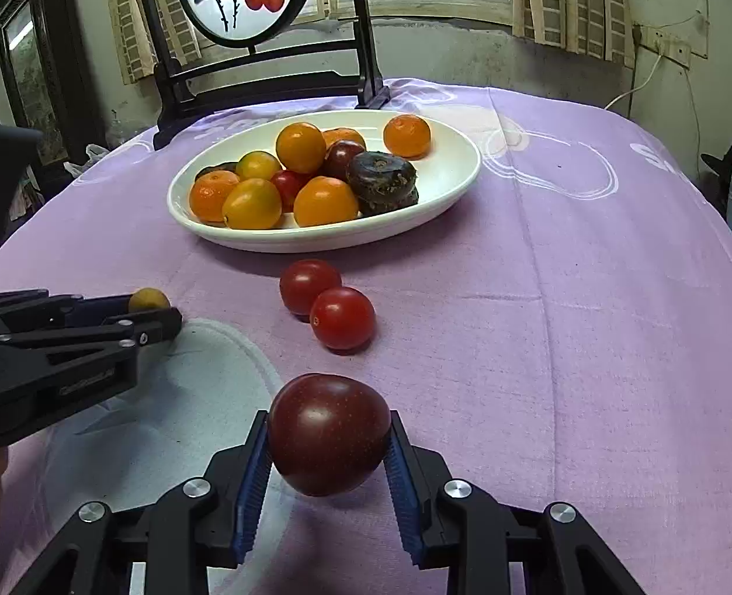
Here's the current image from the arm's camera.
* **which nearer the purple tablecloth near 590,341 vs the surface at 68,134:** the purple tablecloth near 590,341
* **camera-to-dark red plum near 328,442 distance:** 8.9 cm
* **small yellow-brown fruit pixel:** 149,300
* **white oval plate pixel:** 450,195
